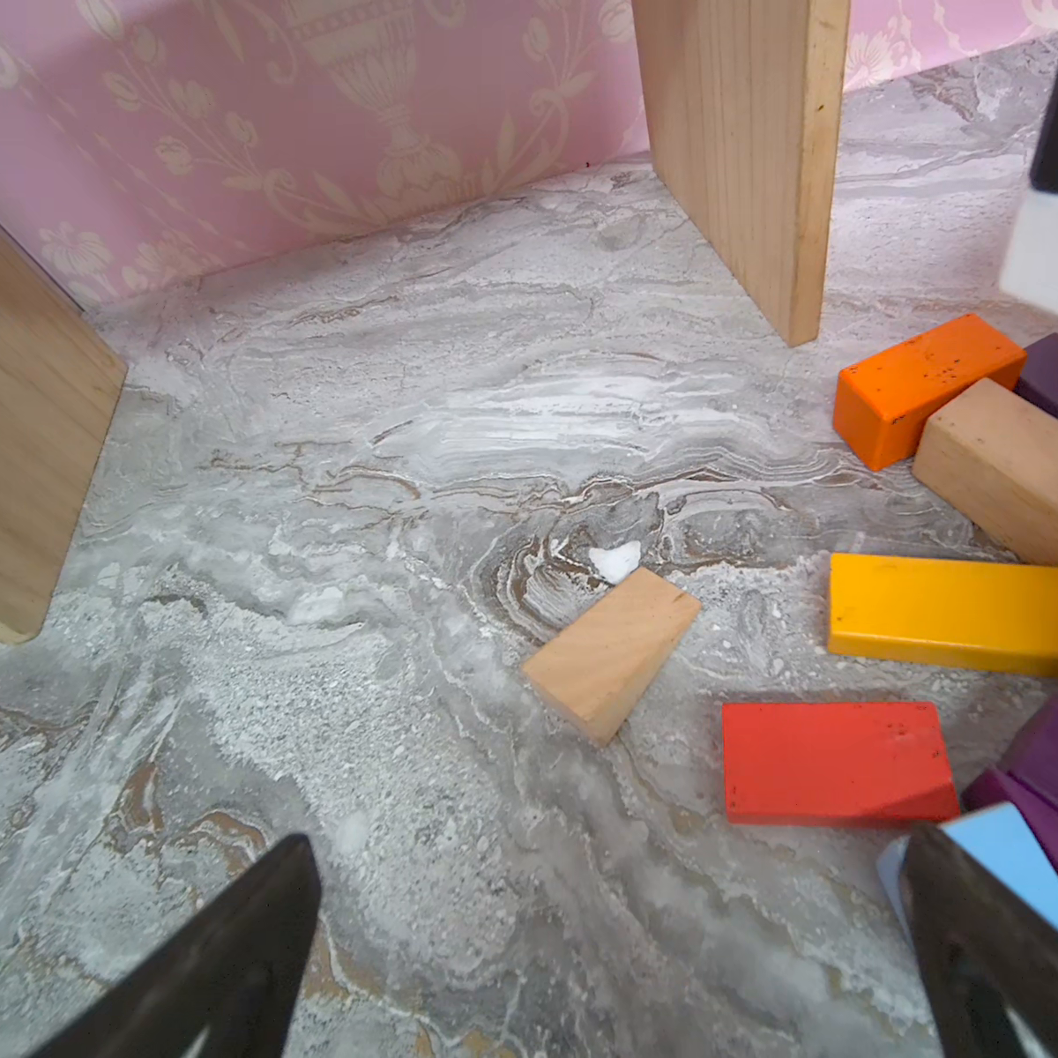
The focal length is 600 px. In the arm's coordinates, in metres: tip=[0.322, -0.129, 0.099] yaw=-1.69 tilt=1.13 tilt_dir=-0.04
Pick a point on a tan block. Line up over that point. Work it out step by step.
Tan block: pixel (1050, 494)
Spot straight below the gripper: (665, 919)
Gap right in the image: about 0.127 m
Gap up in the image: about 0.098 m
Image right, in the arm's axes = (cos(yaw), sin(yaw)) = (cos(-1.69), sin(-1.69)) = (-0.119, -0.993)
Image up, in the arm's axes = (-sin(yaw), cos(yaw)) = (0.993, -0.119)
Move = gap right * image right + gap up * image up = 0.127 * (-0.119, -0.993) + 0.098 * (0.993, -0.119) = (0.082, -0.138) m
Goal = tip + move = (0.322, -0.129) + (0.082, -0.138) = (0.404, -0.267) m
Length of the move = sqrt(0.082^2 + (-0.138)^2) = 0.161 m
Lined up before the move (within 0.02 m)? 0.161 >= 0.02, so no
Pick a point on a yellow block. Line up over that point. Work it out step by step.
Yellow block: pixel (967, 614)
Spot straight below the gripper: (665, 919)
Gap right in the image: about 0.098 m
Gap up in the image: about 0.070 m
Image right, in the arm's axes = (cos(yaw), sin(yaw)) = (cos(-1.69), sin(-1.69)) = (-0.119, -0.993)
Image up, in the arm's axes = (-sin(yaw), cos(yaw)) = (0.993, -0.119)
Move = gap right * image right + gap up * image up = 0.098 * (-0.119, -0.993) + 0.070 * (0.993, -0.119) = (0.058, -0.106) m
Goal = tip + move = (0.322, -0.129) + (0.058, -0.106) = (0.380, -0.235) m
Length of the move = sqrt(0.058^2 + (-0.106)^2) = 0.121 m
Lined up before the move (within 0.02 m)? 0.121 >= 0.02, so no
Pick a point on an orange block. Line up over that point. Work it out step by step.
Orange block: pixel (891, 391)
Spot straight below the gripper: (665, 919)
Gap right in the image: about 0.095 m
Gap up in the image: about 0.148 m
Image right, in the arm's axes = (cos(yaw), sin(yaw)) = (cos(-1.69), sin(-1.69)) = (-0.119, -0.993)
Image up, in the arm's axes = (-sin(yaw), cos(yaw)) = (0.993, -0.119)
Move = gap right * image right + gap up * image up = 0.095 * (-0.119, -0.993) + 0.148 * (0.993, -0.119) = (0.136, -0.112) m
Goal = tip + move = (0.322, -0.129) + (0.136, -0.112) = (0.458, -0.241) m
Length of the move = sqrt(0.136^2 + (-0.112)^2) = 0.176 m
Lined up before the move (within 0.02 m)? 0.176 >= 0.02, so no
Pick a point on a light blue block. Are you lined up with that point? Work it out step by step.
Light blue block: pixel (991, 831)
Spot straight below the gripper: (665, 919)
Gap right in the image: about 0.080 m
Gap up in the image: about 0.012 m
Image right, in the arm's axes = (cos(yaw), sin(yaw)) = (cos(-1.69), sin(-1.69)) = (-0.119, -0.993)
Image up, in the arm's axes = (-sin(yaw), cos(yaw)) = (0.993, -0.119)
Move = gap right * image right + gap up * image up = 0.080 * (-0.119, -0.993) + 0.012 * (0.993, -0.119) = (0.002, -0.081) m
Goal = tip + move = (0.322, -0.129) + (0.002, -0.081) = (0.324, -0.210) m
Length of the move = sqrt(0.002^2 + (-0.081)^2) = 0.081 m
Lined up (within 0.02 m)? 0.081 >= 0.02, so no
